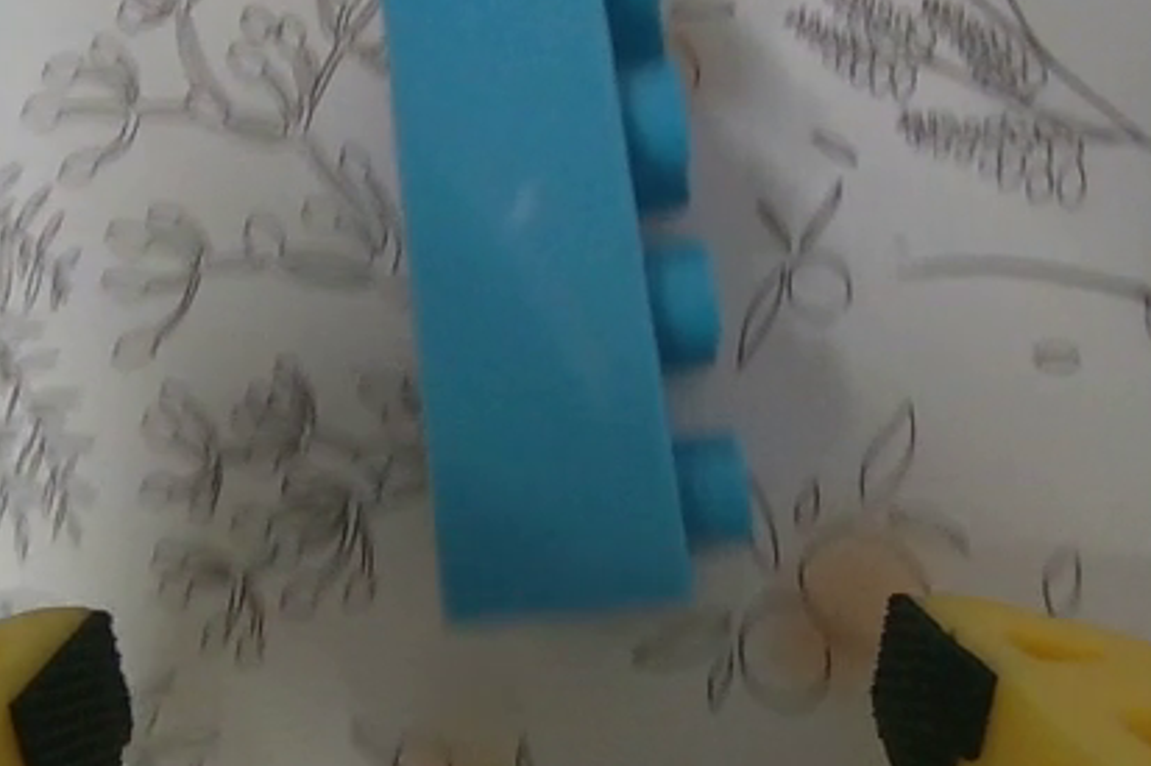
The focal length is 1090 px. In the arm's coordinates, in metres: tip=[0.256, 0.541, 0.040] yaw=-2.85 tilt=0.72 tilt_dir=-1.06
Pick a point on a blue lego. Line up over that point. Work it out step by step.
Blue lego: pixel (539, 93)
Where the gripper would land: (533, 632)
Gap right in the image ≈ 0.007 m
Gap up in the image ≈ 0.045 m
Image right, in the arm's axes = (cos(yaw), sin(yaw)) = (cos(-2.85), sin(-2.85)) = (-0.958, -0.287)
Image up, in the arm's axes = (-sin(yaw), cos(yaw)) = (0.287, -0.958)
Move = gap right × image right + gap up × image up = 0.007 × (-0.958, -0.287) + 0.045 × (0.287, -0.958) = (0.006, -0.045) m
Goal = tip + move = (0.256, 0.541) + (0.006, -0.045) = (0.262, 0.496) m
Distance to move = √(0.006² + (-0.045)²) = 0.045 m
Lined up before the move (within 0.02 m)? 0.045 ≥ 0.02, so no
